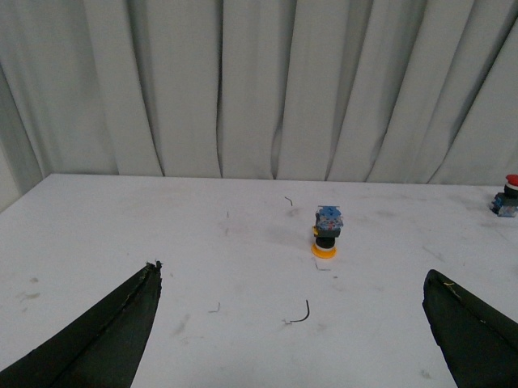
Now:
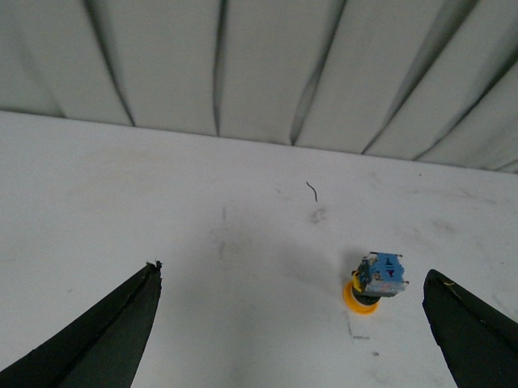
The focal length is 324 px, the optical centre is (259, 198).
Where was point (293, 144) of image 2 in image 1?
[275, 178]
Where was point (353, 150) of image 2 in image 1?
[318, 178]
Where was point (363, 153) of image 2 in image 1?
[325, 179]
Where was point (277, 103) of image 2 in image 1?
[258, 146]
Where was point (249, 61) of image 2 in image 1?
[236, 119]
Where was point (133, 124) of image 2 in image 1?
[164, 175]
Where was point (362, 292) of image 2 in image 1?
[318, 234]
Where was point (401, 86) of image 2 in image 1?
[332, 124]
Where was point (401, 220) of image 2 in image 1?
[354, 212]
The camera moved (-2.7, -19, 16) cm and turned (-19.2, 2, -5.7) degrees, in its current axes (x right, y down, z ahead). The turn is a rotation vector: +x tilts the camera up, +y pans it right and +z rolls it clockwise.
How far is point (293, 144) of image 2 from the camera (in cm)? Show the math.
In image 1: (275, 178)
Lens distortion: small
Without the rotation = (275, 178) rotated by (19.2, -2, 5.7) degrees = (272, 64)
Parallax in y = 64 − 144 = -80 px
Pixels from centre = 64 − 198 = -134 px
Depth = (focal length × move down − pixels from centre × move ahead) ÷ parallax = (324 × (-19) − (-134) × 16) ÷ (-80) = (-6156 − (-2144)) ÷ (-80) = -4012 ÷ (-80) = 50.1 cm
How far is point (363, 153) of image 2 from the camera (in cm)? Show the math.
In image 1: (325, 179)
Lens distortion: small
Without the rotation = (325, 179) rotated by (19.2, -2, 5.7) degrees = (325, 71)
Parallax in y = 71 − 153 = -82 px
Pixels from centre = 71 − 198 = -127 px
Depth = (focal length × move down − pixels from centre × move ahead) ÷ parallax = (324 × (-19) − (-127) × 16) ÷ (-82) = (-6156 − (-2032)) ÷ (-82) = -4124 ÷ (-82) = 50.3 cm
